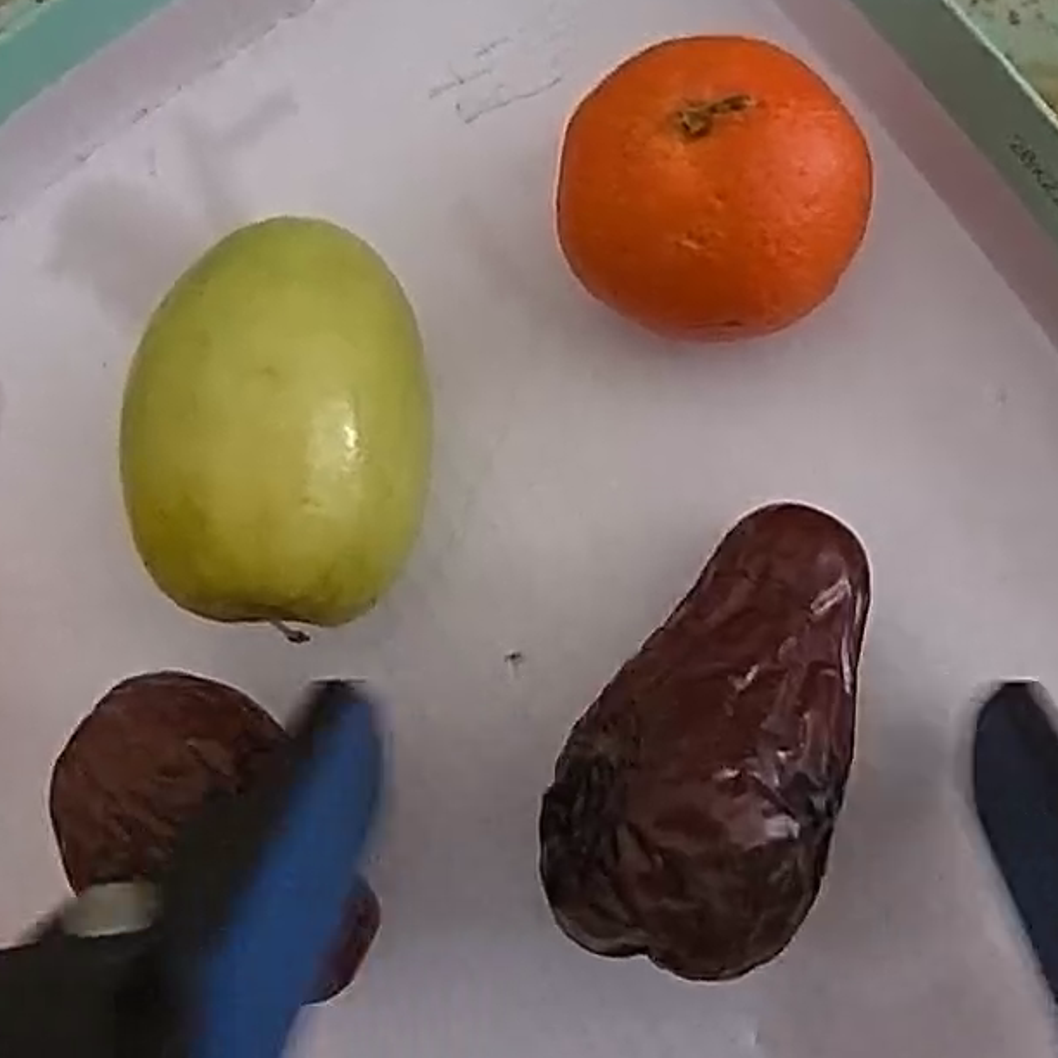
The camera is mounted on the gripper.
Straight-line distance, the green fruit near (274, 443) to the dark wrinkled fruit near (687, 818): 6cm.
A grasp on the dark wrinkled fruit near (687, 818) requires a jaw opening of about 3cm.
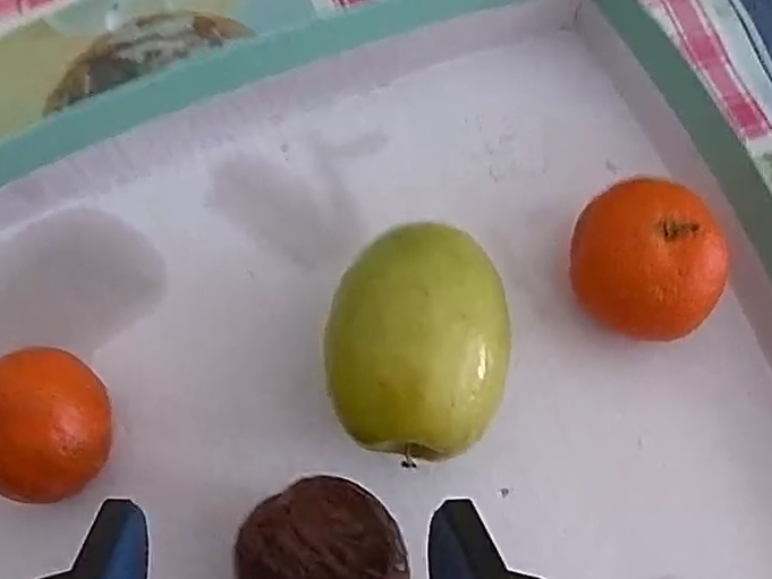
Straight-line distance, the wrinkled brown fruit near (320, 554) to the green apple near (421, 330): 5cm.
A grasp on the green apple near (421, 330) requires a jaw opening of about 4cm.
